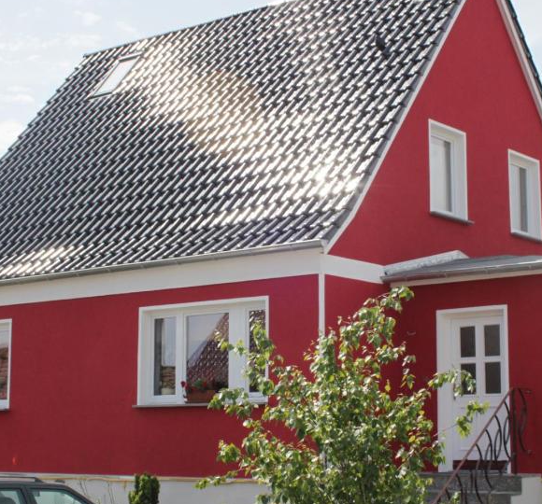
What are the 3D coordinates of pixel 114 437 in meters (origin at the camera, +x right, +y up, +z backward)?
(-2.22, -2.64, -16.19)

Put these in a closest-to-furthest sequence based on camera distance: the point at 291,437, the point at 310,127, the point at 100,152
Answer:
1. the point at 291,437
2. the point at 310,127
3. the point at 100,152

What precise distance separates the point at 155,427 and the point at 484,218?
6228mm

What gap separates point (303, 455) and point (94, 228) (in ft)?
33.7

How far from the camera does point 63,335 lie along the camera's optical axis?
17076 mm

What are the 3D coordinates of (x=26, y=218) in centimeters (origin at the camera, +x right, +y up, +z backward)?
(-418, 57, -1960)

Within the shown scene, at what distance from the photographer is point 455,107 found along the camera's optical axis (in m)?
17.5

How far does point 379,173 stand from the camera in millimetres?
15385

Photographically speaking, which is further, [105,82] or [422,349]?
[105,82]

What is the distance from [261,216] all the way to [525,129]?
21.2 ft

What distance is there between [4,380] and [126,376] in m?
2.97

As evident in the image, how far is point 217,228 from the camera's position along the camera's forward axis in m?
15.7

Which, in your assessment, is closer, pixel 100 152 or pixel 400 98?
pixel 400 98

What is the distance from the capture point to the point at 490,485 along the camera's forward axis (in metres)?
13.1

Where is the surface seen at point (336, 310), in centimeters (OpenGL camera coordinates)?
(82, -73, -1420)

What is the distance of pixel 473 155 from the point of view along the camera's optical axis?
705 inches

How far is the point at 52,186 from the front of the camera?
65.8 ft

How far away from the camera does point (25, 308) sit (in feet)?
58.0

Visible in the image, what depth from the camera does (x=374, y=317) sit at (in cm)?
836

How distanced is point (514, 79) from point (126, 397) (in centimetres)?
867

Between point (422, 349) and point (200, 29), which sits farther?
point (200, 29)

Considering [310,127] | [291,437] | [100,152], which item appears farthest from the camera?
[100,152]

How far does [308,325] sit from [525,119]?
24.8 ft
